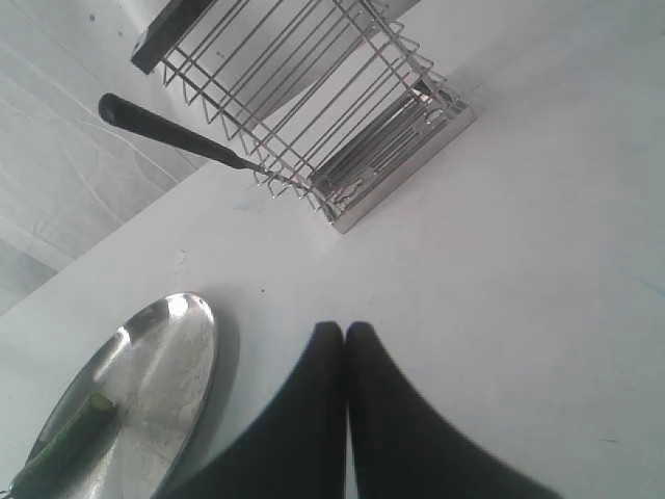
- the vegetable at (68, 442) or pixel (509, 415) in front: Pixel (509, 415).
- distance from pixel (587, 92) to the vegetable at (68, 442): 51.4 centimetres.
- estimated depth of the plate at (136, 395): 47.5 centimetres.
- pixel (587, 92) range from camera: 36.4 centimetres.
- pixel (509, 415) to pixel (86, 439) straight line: 38.5 centimetres.
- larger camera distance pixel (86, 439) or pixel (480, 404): Pixel (86, 439).
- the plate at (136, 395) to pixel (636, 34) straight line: 50.5 centimetres.
